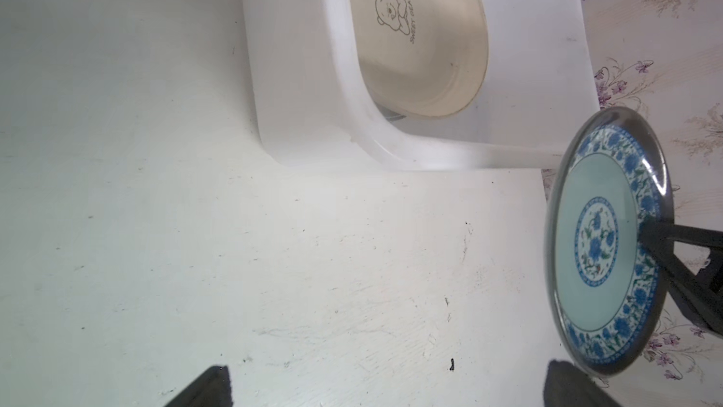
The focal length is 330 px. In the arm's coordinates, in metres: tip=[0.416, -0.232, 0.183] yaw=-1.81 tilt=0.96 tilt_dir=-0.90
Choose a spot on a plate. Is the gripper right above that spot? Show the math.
Plate: at (608, 285)
Going straight down, the gripper lands at: (217, 327)
Error right in the picture ~ 0.190 m
Error up in the picture ~ 0.024 m
Picture right, in the arm's axes = (cos(yaw), sin(yaw)) = (cos(-1.81), sin(-1.81)) = (-0.237, -0.972)
Picture up, in the arm's axes = (-sin(yaw), cos(yaw)) = (0.972, -0.237)
Move = error right * picture right + error up * picture up = 0.190 * (-0.237, -0.972) + 0.024 * (0.972, -0.237) = (-0.022, -0.190) m
Goal = tip + move = (0.416, -0.232) + (-0.022, -0.190) = (0.394, -0.422) m
Length of the move = sqrt((-0.022)**2 + (-0.190)**2) = 0.191 m
Lined up (within 0.02 m)? 0.191 >= 0.02, so no
